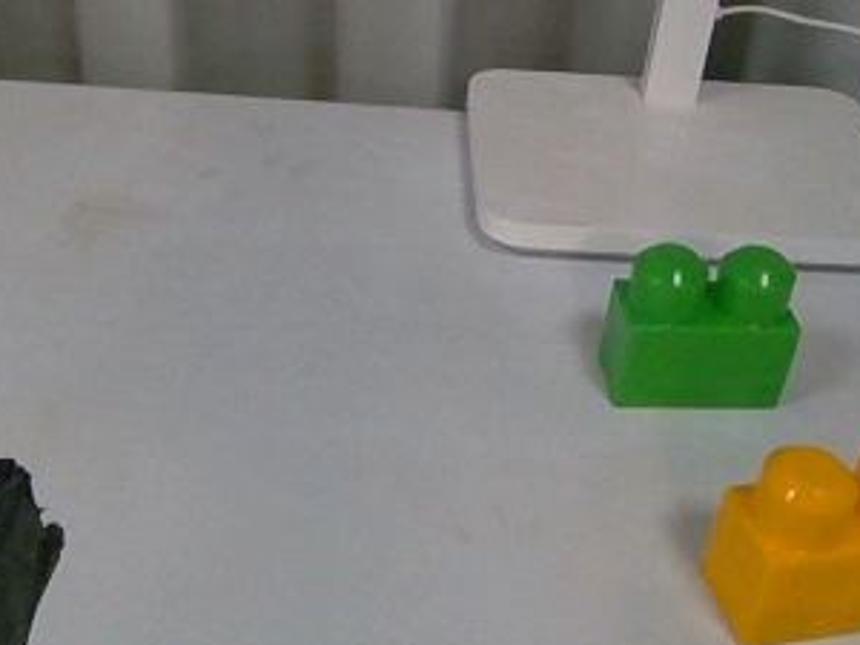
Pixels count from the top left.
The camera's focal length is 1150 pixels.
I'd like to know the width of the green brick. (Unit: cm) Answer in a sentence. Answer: My estimate is 7.0 cm.
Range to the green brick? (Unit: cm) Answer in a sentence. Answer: The depth is 40.5 cm.
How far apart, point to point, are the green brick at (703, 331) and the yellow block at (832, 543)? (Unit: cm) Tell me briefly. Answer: 10.4 cm
